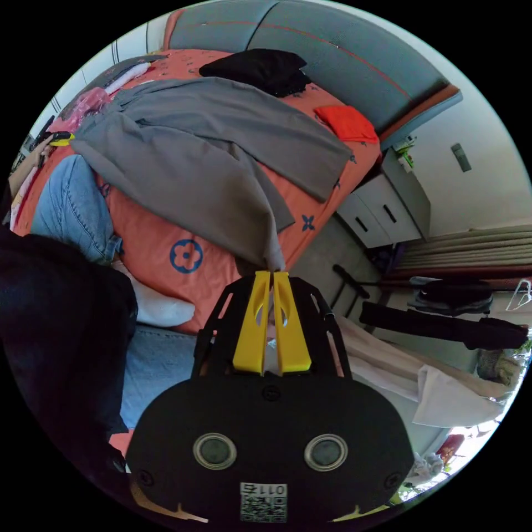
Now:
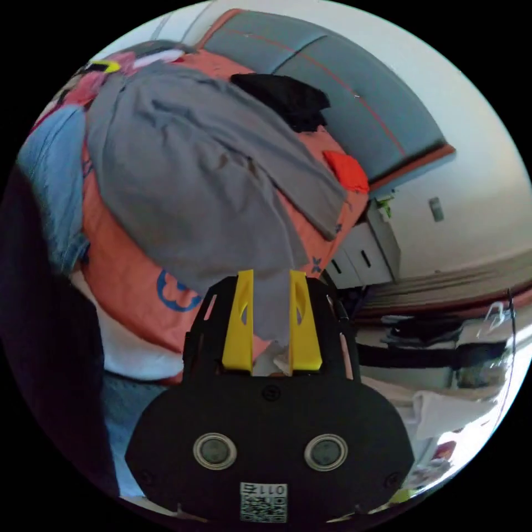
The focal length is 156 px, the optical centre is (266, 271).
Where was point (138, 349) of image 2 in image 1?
[161, 301]
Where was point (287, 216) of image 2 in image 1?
[269, 184]
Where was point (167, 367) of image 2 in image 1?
[181, 313]
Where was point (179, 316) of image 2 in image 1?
[188, 277]
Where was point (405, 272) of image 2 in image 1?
[436, 229]
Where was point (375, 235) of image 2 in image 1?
[394, 188]
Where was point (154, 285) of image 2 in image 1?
[169, 258]
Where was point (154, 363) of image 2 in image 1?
[171, 310]
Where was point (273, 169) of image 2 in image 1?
[254, 144]
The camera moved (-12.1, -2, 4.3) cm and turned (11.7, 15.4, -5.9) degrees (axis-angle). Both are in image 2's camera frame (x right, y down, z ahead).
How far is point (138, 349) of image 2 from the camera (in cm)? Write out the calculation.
In image 1: (161, 301)
Lens distortion: too large to triangulate
Estimated depth: about 15.7 cm
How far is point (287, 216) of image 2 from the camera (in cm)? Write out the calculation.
In image 1: (269, 184)
Lens distortion: too large to triangulate
Estimated depth: about 33.6 cm
